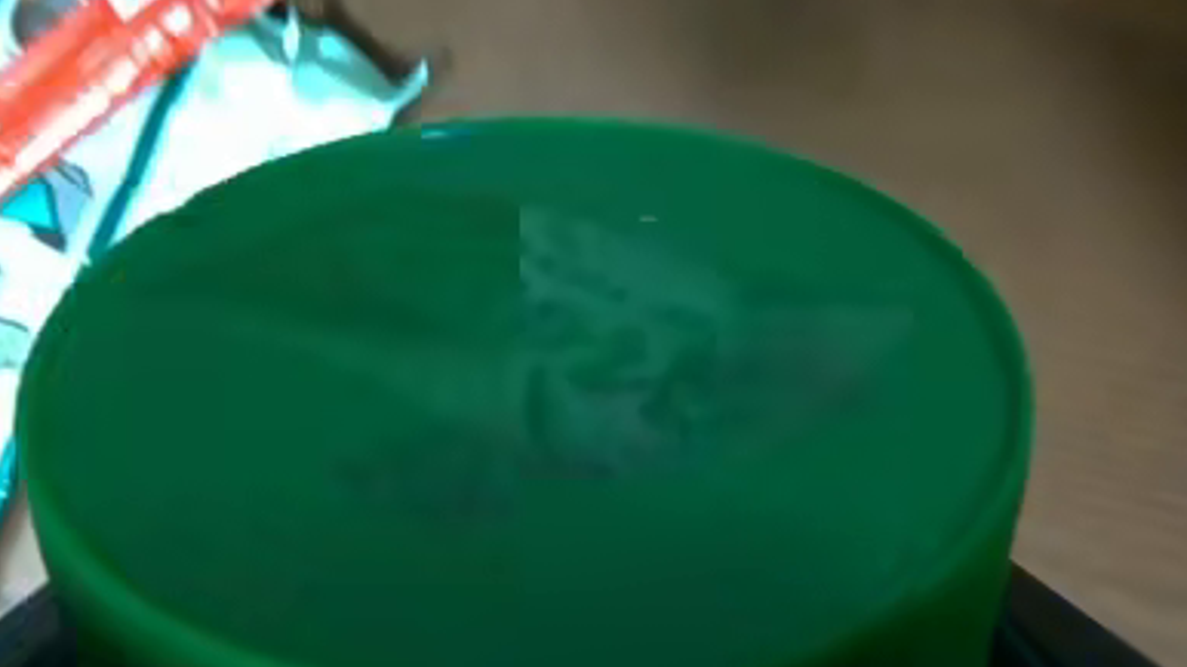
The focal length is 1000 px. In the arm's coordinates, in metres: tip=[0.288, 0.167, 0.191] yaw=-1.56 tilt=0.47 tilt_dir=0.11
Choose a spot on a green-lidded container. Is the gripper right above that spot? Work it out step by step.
Green-lidded container: pixel (419, 404)
Spot straight below the gripper: (549, 386)
Error right in the picture ≈ -0.005 m
Error up in the picture ≈ 0.023 m
Picture right, in the arm's axes = (cos(yaw), sin(yaw)) = (cos(-1.56), sin(-1.56)) = (0.011, -1.000)
Picture up, in the arm's axes = (-sin(yaw), cos(yaw)) = (1.000, 0.011)
Move = error right × picture right + error up × picture up = -0.005 × (0.011, -1.000) + 0.023 × (1.000, 0.011) = (0.023, 0.005) m
New position = tip + move = (0.288, 0.167) + (0.023, 0.005) = (0.311, 0.172) m
Length of the move = √(0.023² + 0.005²) = 0.024 m
Lined up (within 0.02 m)? 0.024 ≥ 0.02, so no
